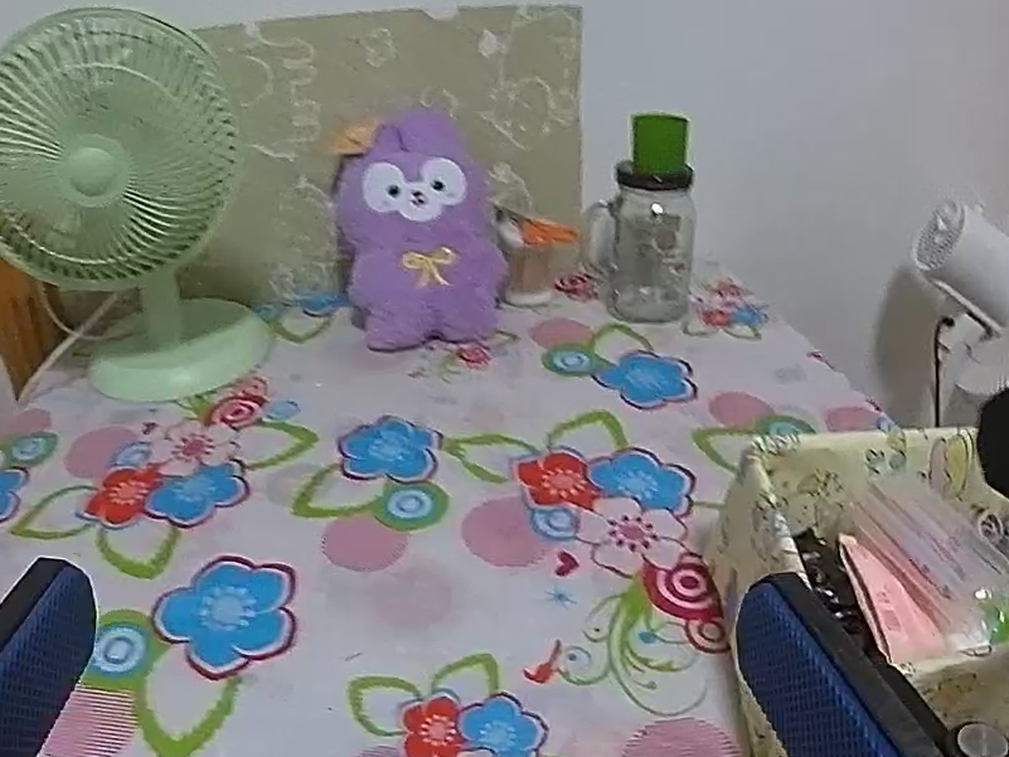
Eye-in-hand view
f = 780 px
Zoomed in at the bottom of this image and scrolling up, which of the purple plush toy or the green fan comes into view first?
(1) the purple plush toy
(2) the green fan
(1)
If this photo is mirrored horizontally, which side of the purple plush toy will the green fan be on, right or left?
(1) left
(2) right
(2)
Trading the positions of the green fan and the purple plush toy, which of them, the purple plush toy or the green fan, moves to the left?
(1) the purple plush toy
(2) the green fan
(1)
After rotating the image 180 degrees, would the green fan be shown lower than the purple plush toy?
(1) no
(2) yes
(2)
